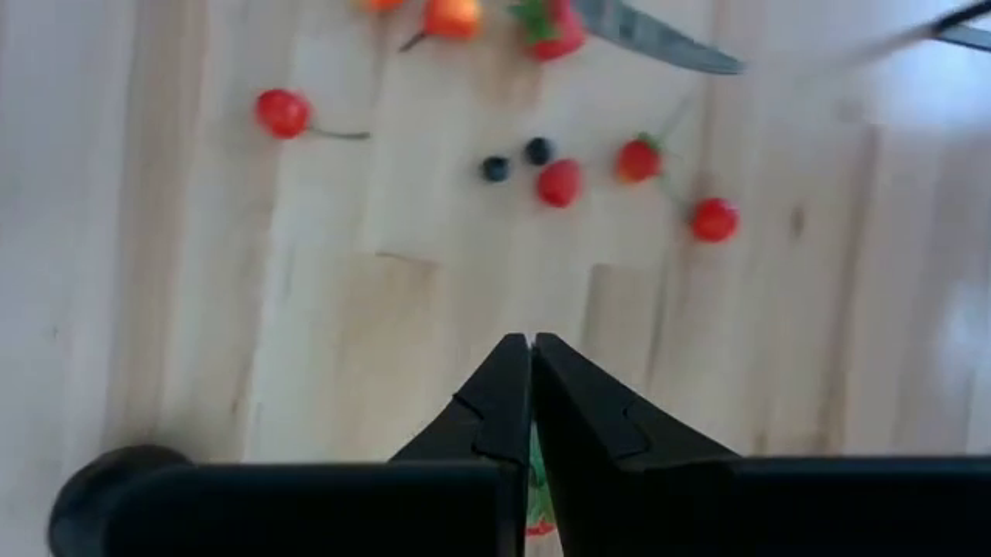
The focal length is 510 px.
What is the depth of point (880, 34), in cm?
30.9
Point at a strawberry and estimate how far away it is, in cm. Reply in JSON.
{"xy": [559, 180], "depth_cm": 26.9}
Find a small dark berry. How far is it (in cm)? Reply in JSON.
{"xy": [538, 152], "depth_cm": 27.3}
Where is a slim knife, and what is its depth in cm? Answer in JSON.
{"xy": [621, 23], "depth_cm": 28.3}
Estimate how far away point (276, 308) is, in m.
0.265
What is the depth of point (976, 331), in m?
0.331
